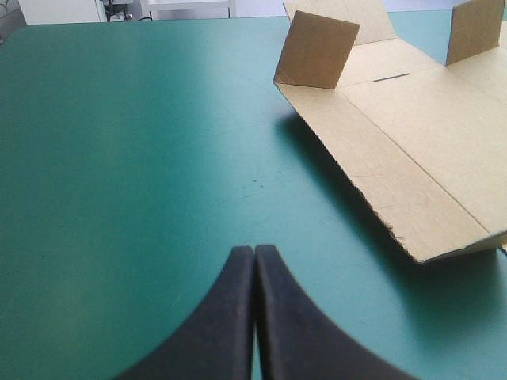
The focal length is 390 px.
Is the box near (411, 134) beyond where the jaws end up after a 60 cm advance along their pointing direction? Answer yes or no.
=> no
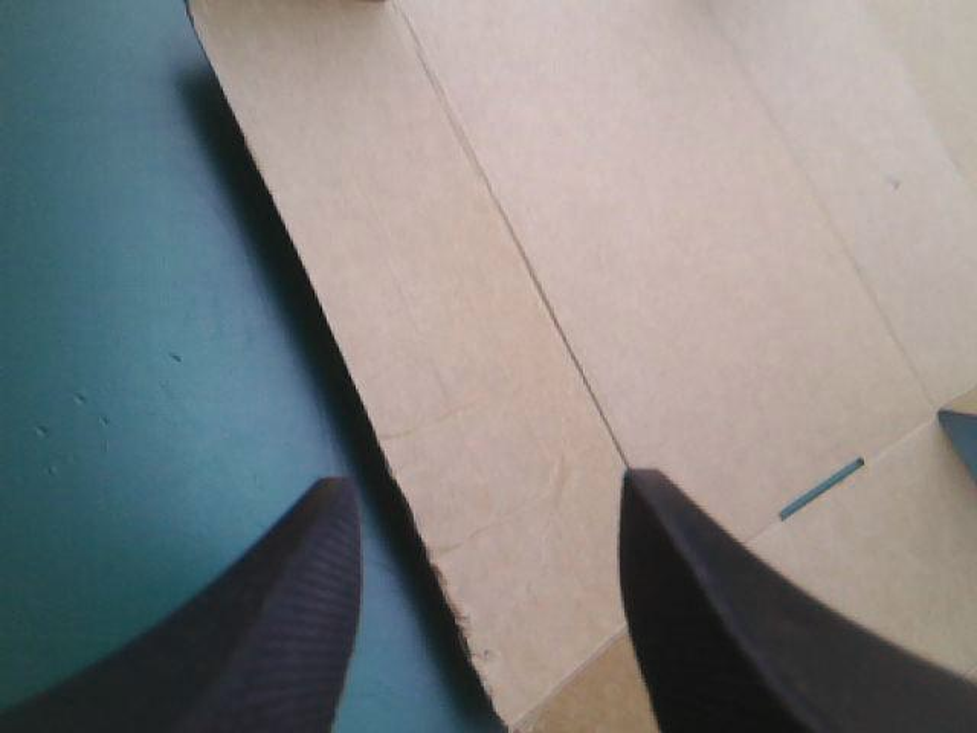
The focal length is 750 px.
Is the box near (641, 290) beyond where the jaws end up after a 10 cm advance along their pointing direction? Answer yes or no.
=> yes
